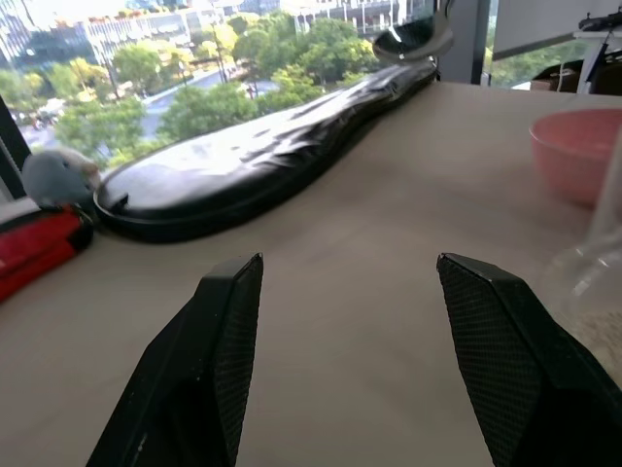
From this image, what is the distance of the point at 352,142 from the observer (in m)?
0.474

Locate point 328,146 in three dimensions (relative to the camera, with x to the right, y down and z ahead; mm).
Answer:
(14, -97, 418)

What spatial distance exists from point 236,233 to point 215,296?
0.852 feet

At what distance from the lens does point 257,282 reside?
0.303 ft

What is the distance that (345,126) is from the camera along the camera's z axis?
0.456 m

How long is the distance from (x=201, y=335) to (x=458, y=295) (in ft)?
0.197

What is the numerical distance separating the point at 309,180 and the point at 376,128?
0.547 feet

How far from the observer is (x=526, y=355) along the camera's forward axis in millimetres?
63

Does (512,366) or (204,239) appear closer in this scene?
(512,366)

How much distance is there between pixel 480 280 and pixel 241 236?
0.261 metres

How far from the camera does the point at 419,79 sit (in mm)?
615

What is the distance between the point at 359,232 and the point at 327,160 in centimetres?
14.0

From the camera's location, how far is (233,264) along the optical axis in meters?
0.087

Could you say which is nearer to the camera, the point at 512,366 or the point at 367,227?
the point at 512,366

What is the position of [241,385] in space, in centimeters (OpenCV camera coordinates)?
(-1.4, 2.9, 7.6)

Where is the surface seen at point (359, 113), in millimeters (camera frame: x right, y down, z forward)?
(54, -154, 486)

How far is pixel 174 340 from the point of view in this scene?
66mm

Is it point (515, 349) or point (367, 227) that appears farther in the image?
point (367, 227)

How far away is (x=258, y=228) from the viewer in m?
0.331

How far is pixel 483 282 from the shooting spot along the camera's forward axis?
0.078 meters
